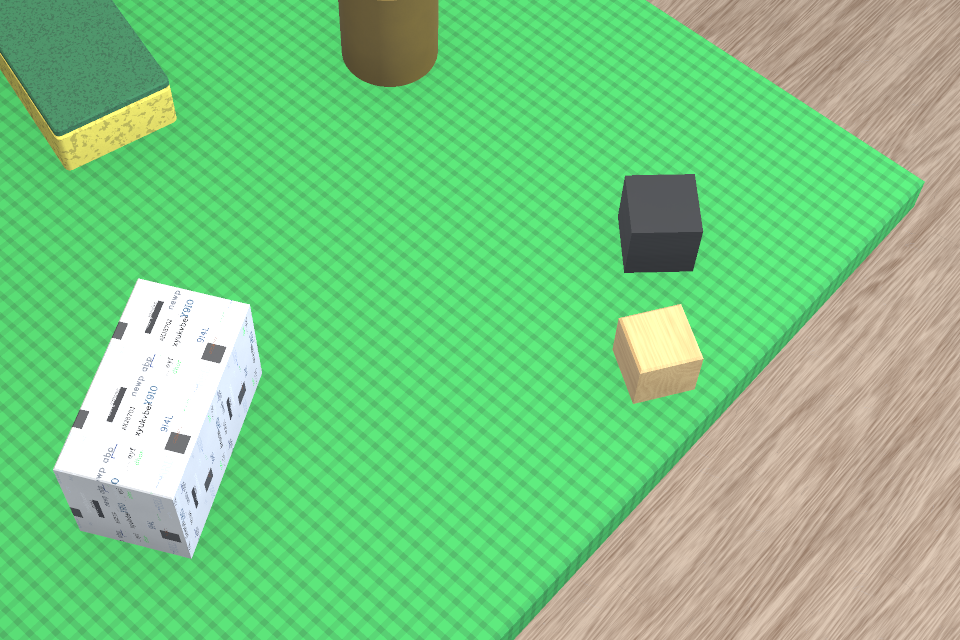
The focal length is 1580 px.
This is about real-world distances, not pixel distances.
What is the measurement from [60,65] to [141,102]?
2.12 inches

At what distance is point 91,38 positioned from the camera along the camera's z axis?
37.52 inches

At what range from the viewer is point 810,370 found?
177.5cm

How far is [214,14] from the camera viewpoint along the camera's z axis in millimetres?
1018

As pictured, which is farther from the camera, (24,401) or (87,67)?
(87,67)

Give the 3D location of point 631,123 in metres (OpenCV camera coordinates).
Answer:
(0.094, -0.122, 0.981)

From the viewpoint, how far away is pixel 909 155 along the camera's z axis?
1941 mm

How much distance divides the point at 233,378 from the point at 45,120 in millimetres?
219

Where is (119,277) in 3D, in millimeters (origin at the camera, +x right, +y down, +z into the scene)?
(-208, -24, 911)

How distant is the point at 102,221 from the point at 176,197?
45 mm

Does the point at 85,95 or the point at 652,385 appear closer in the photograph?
the point at 652,385

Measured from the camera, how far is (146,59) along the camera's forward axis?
94.6 centimetres

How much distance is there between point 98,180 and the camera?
946 mm

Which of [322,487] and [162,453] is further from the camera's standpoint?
[322,487]

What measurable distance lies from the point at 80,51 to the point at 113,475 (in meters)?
0.305

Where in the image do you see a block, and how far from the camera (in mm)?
(657, 353), 852 mm

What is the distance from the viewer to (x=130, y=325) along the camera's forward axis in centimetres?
80.9

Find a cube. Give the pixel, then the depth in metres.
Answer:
(659,223), 0.892 metres

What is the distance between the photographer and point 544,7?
40.54 inches
